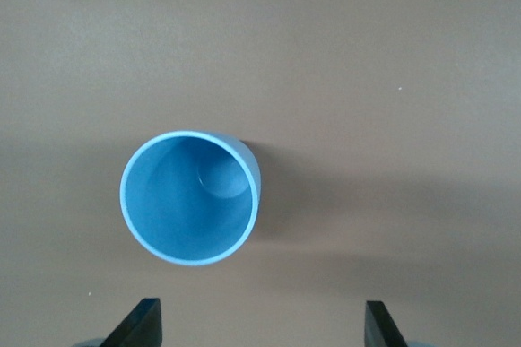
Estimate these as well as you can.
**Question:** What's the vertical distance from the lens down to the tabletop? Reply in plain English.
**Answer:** The camera is 0.295 m above the tabletop.

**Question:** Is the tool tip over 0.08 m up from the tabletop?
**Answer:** Yes.

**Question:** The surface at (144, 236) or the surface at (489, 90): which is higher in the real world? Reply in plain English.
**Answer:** Of the surface at (144, 236) and the surface at (489, 90), the surface at (144, 236) is higher.

